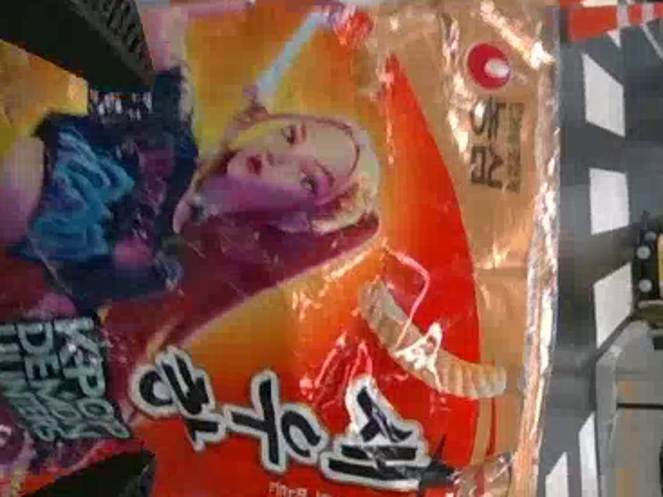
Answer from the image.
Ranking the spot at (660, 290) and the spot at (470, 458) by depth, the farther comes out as the spot at (660, 290).
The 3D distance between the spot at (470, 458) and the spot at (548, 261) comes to 2in.
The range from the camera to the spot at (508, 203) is 7in.
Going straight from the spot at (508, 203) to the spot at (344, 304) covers 2in.
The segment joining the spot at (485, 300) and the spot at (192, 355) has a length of 3in.
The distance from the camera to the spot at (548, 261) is 8in.
